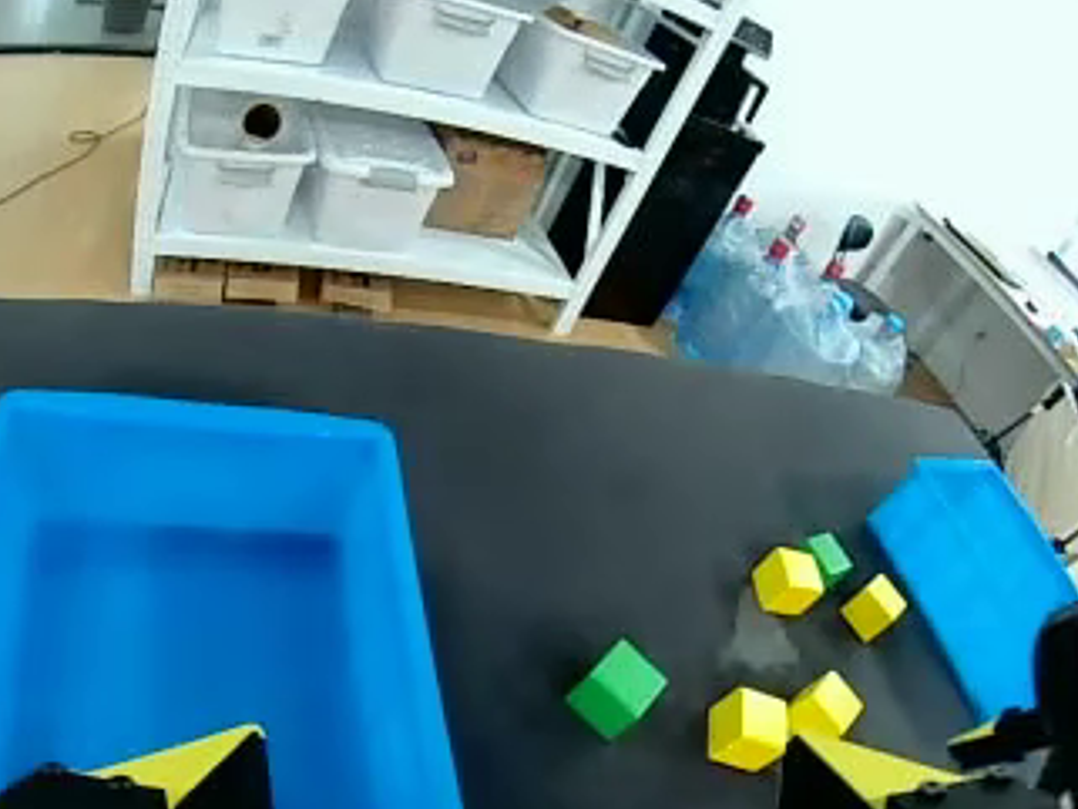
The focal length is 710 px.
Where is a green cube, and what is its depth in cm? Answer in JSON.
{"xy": [619, 686], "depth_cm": 30.5}
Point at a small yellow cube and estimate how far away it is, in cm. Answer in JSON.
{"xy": [874, 609], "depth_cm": 42.8}
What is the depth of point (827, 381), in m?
1.680
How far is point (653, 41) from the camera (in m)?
1.577
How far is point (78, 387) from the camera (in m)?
0.321
